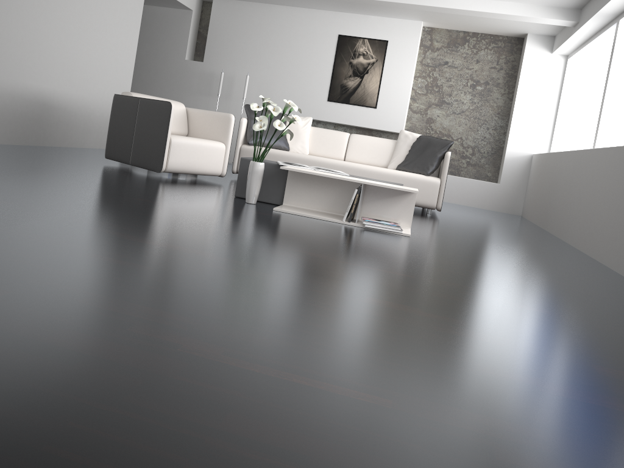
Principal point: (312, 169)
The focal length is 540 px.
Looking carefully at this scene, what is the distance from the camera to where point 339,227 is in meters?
3.51

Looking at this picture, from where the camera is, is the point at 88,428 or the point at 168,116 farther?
the point at 168,116

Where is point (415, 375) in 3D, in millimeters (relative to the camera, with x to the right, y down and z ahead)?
(252, 500, 1307)

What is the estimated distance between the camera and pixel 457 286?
93.2 inches

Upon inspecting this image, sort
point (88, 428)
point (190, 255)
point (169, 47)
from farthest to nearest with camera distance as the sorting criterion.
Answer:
point (169, 47), point (190, 255), point (88, 428)

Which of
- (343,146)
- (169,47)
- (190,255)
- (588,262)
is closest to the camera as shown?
(190,255)

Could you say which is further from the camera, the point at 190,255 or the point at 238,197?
the point at 238,197

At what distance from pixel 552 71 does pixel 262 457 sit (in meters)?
7.52

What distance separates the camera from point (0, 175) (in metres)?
3.28

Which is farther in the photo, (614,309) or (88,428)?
(614,309)

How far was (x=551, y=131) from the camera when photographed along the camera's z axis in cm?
736

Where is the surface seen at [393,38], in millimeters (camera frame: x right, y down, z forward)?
(1192, -1914, 7806)

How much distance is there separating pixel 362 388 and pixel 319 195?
285 centimetres

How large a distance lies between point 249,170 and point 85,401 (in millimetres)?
3011

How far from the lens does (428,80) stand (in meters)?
7.98

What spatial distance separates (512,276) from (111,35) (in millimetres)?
5597

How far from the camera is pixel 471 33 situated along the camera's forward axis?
7836 mm

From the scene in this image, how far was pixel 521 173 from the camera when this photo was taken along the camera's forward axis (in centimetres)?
745

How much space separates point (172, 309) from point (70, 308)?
26cm

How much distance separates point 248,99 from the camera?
8.29 meters

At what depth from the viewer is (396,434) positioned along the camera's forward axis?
101 centimetres

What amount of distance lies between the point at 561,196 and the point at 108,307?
5057 millimetres

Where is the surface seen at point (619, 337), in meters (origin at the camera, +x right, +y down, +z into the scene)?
(1.13, 0.62, 1.96)
